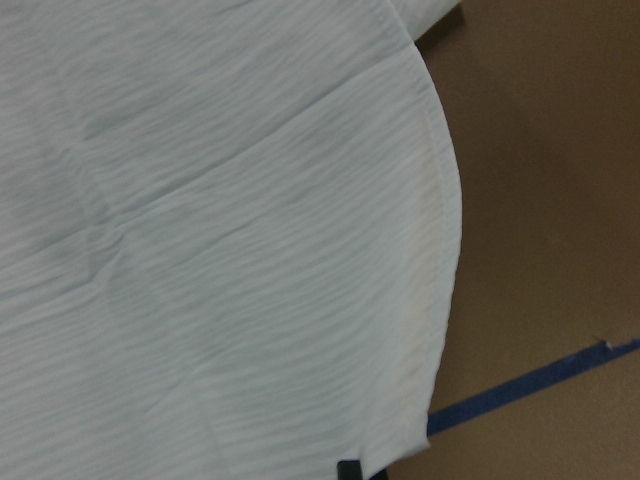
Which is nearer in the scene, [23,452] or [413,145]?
[413,145]

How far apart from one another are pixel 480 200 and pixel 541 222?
30mm

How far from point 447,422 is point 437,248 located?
86 millimetres

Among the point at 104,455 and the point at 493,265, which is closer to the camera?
the point at 493,265

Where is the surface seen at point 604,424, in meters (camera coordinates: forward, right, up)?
(0.214, 0.132, -0.087)

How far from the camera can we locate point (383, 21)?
8.53 inches

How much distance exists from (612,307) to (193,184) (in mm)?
208

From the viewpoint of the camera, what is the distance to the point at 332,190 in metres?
0.22

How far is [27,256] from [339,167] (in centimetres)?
17.0

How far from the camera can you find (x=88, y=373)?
242 mm

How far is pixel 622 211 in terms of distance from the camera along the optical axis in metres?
0.21

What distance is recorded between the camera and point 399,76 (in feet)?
0.72

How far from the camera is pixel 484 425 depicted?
22.2cm

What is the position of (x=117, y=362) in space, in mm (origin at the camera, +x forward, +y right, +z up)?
(240, -106, -64)

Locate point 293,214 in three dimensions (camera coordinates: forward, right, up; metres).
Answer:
(0.224, -0.013, 0.012)

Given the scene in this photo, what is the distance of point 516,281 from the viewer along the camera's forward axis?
219 mm

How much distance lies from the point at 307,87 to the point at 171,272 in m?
0.11

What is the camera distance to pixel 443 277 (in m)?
0.21

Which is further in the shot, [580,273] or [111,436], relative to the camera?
[111,436]

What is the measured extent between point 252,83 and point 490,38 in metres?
0.11

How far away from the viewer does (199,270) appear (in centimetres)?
23.3
